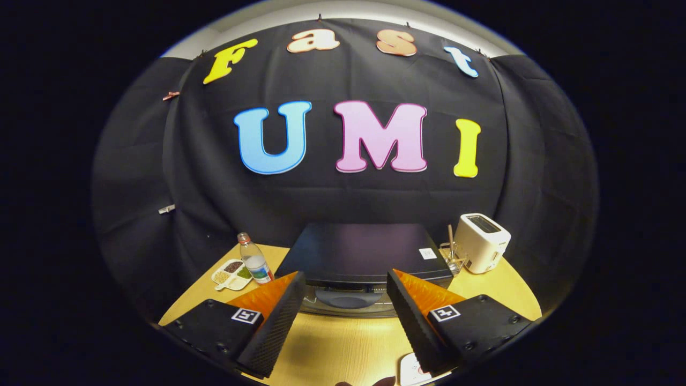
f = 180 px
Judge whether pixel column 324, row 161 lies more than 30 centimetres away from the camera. Yes
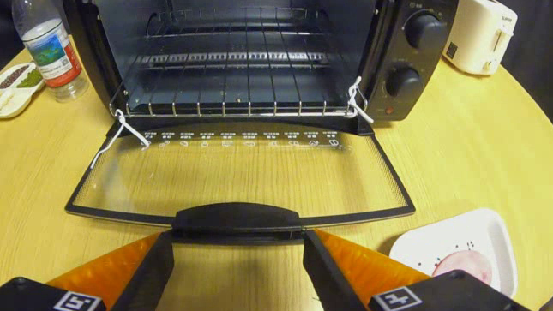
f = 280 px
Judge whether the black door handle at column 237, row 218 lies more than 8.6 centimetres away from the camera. Yes
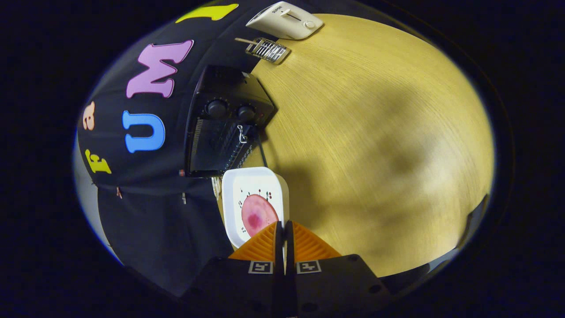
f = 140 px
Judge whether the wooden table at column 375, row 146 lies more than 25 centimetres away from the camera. No
